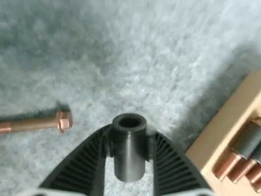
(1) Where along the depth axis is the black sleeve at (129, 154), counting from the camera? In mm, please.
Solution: 117 millimeters
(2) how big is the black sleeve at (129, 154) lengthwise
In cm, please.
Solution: 4.1 centimeters
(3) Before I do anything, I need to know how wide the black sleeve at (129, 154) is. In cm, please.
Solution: 2.2 centimeters
